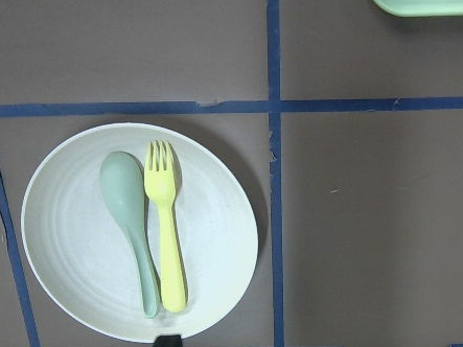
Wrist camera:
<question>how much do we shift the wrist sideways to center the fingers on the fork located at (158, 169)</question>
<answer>129 mm left</answer>
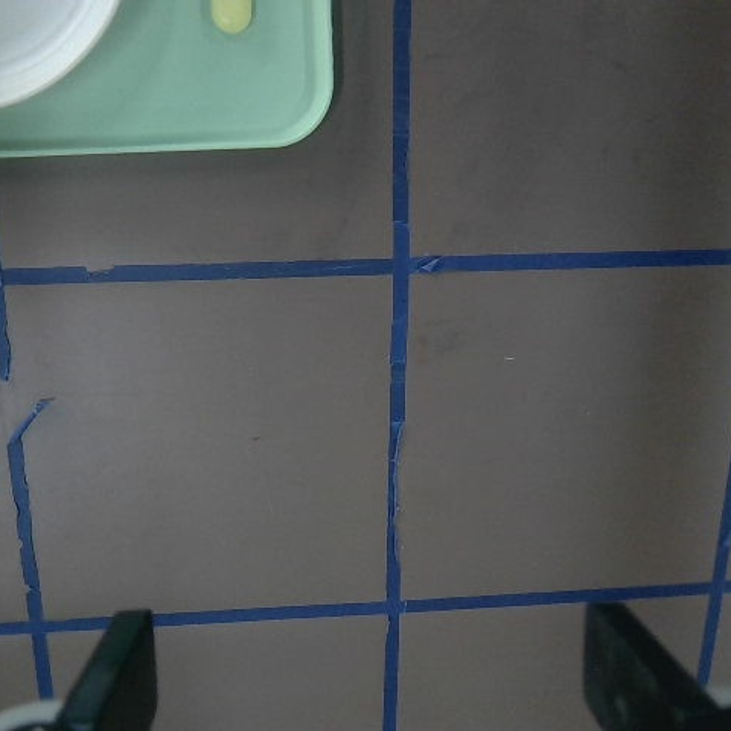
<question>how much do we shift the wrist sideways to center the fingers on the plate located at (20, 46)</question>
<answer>171 mm left</answer>
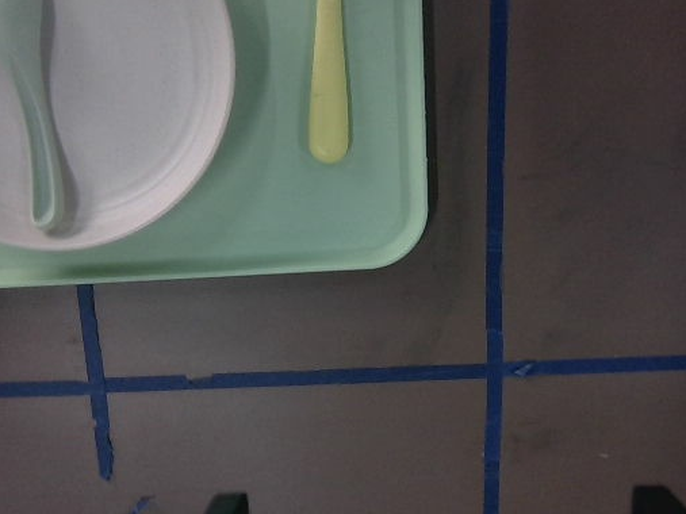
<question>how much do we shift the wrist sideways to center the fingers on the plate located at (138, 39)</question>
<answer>148 mm left</answer>
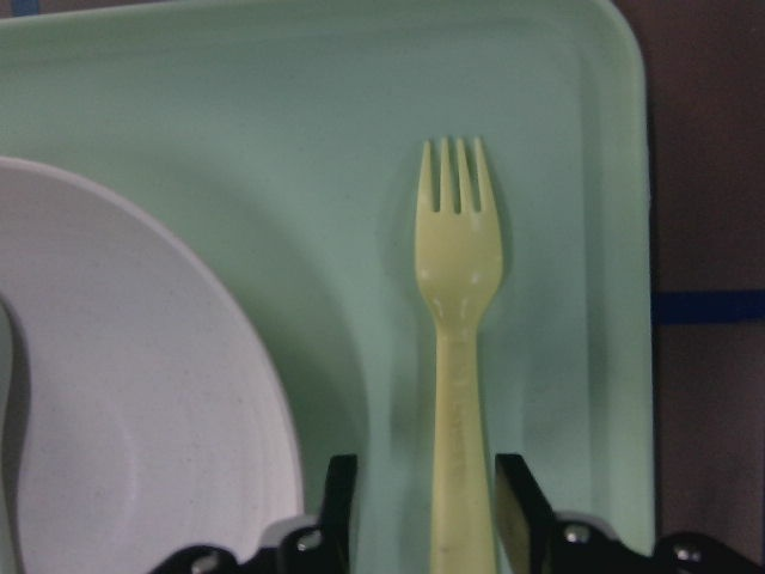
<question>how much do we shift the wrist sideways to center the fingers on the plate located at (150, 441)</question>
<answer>88 mm left</answer>
